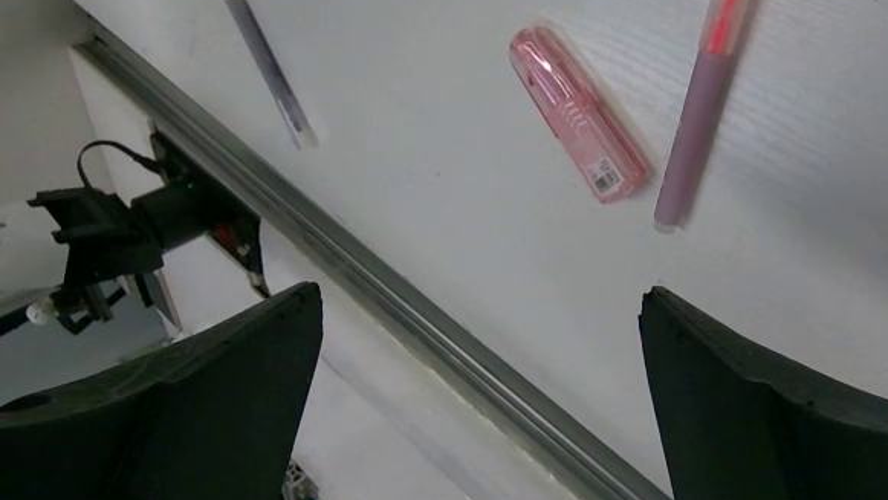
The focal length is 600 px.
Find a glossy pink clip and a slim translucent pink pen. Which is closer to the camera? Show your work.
Glossy pink clip: pixel (578, 132), depth ≈ 25.8 cm
Slim translucent pink pen: pixel (703, 89), depth ≈ 21.6 cm
Depths: 21.6 < 25.8
Answer: slim translucent pink pen
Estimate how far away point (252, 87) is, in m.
0.464
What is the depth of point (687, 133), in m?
0.229
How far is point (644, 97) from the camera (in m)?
0.243
